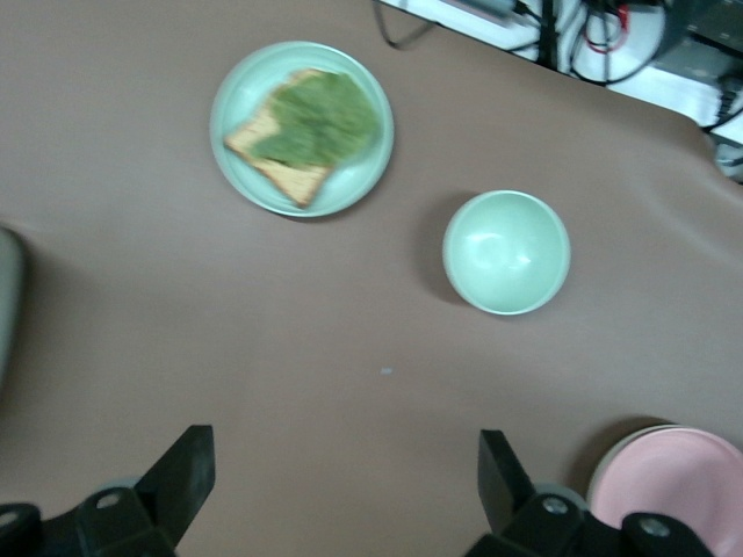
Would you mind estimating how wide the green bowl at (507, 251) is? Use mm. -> The green bowl at (507, 251): about 145 mm.
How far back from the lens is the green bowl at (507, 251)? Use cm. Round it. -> It's about 53 cm away.
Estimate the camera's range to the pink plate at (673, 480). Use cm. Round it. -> 53 cm, roughly.
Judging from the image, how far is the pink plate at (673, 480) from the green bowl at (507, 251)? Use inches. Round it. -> They're about 13 in apart.
